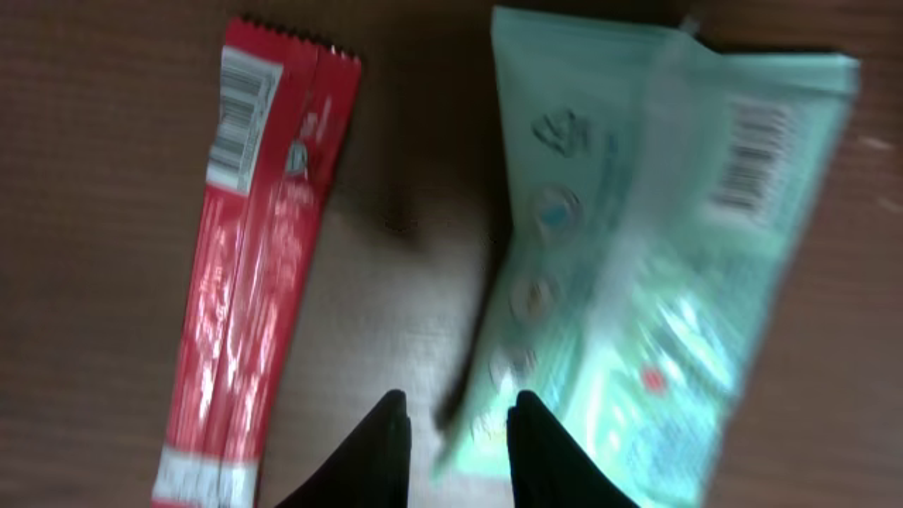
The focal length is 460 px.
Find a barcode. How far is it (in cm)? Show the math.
Pixel: (249, 75)
Opposite edges: (218, 185), (253, 57)
Apparent size = √((253 − 218)² + (185 − 57)²) = 133 px
True size ≈ 3.3 cm
Distance = focal length × true size / apparent size = 460 × 3.3 / 133 = 11.4 cm
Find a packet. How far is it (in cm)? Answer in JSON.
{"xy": [672, 136], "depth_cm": 9.7}
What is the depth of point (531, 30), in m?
0.102
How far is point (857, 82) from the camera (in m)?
0.115
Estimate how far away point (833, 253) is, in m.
0.127
